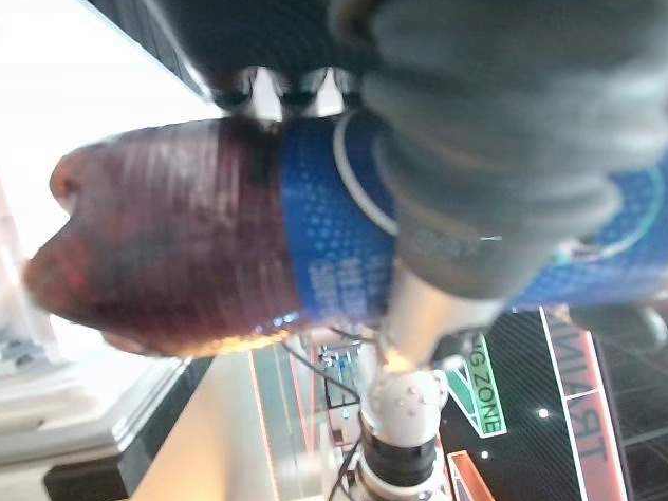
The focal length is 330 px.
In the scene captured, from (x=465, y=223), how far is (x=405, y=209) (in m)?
0.011

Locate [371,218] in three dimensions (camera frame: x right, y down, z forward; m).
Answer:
(0.009, -0.007, 0.076)

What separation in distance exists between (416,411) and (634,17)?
24.9 centimetres

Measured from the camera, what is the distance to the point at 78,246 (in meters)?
0.078

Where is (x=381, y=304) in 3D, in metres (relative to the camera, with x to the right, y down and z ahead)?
(0.012, 0.014, 0.083)

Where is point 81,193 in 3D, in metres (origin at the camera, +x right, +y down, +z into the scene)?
(-0.060, -0.013, 0.081)

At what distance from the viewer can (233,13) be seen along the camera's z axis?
0.066 metres

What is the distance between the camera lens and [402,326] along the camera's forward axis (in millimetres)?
83

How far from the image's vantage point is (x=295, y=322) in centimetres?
8.2

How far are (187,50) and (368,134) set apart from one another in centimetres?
4.2

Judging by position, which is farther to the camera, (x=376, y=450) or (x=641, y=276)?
(x=376, y=450)

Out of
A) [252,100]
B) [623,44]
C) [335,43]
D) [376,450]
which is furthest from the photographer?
[376,450]

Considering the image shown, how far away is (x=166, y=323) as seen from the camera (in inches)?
3.09

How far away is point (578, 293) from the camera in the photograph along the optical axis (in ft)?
0.281

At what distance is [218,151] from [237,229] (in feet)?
0.065

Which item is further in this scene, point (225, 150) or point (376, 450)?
point (376, 450)

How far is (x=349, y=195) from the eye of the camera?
0.249 feet

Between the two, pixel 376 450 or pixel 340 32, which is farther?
pixel 376 450

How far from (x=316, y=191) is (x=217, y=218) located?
0.024 m

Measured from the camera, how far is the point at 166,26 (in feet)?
0.220

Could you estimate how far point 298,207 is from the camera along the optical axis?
0.250 feet

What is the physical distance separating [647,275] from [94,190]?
0.138 meters

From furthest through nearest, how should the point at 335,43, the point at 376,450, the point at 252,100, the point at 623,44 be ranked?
the point at 376,450, the point at 252,100, the point at 335,43, the point at 623,44
